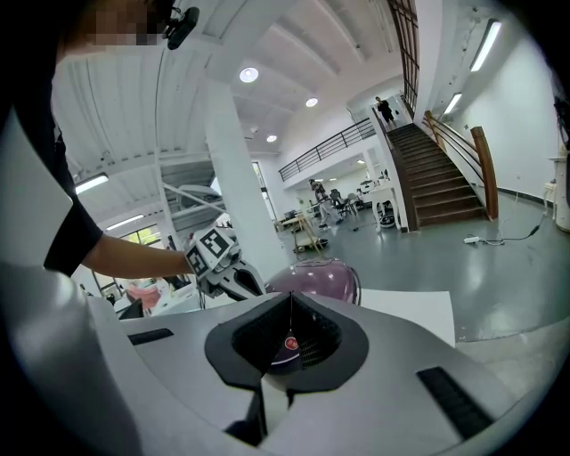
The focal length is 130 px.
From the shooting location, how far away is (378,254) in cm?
157.5

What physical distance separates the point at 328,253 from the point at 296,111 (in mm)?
7344

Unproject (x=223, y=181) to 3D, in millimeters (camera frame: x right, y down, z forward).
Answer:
(-511, -340, 922)

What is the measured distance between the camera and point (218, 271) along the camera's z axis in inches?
9.41

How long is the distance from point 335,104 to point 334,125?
1016 millimetres

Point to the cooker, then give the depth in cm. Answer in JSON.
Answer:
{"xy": [315, 279], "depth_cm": 30.2}

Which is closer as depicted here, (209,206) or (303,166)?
(209,206)

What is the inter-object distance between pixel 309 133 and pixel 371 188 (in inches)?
166.68

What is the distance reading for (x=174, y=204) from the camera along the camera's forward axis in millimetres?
1551

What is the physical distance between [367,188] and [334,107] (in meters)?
4.206

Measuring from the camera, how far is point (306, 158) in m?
6.512

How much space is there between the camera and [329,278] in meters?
0.295

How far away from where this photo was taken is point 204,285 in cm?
22.9

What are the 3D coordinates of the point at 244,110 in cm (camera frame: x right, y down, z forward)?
(-198.6, -485.0, 443.9)

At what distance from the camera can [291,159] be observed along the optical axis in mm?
7137

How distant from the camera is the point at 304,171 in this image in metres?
6.713

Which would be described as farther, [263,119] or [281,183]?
[281,183]

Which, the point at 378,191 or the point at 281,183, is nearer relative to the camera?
the point at 378,191
